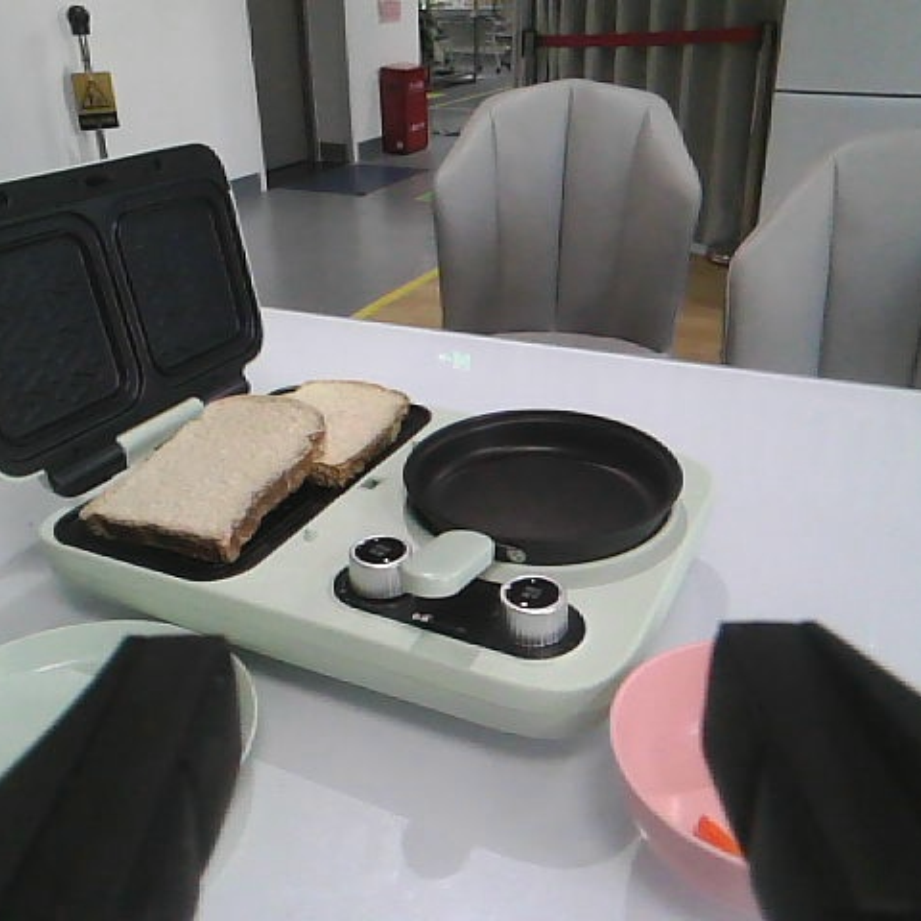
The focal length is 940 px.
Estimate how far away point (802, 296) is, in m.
1.255
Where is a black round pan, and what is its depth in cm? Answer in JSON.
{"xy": [545, 482], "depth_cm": 59.0}
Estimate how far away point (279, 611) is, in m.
0.473
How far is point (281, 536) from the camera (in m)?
0.536
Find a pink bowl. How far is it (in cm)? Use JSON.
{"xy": [664, 745], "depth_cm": 42.3}
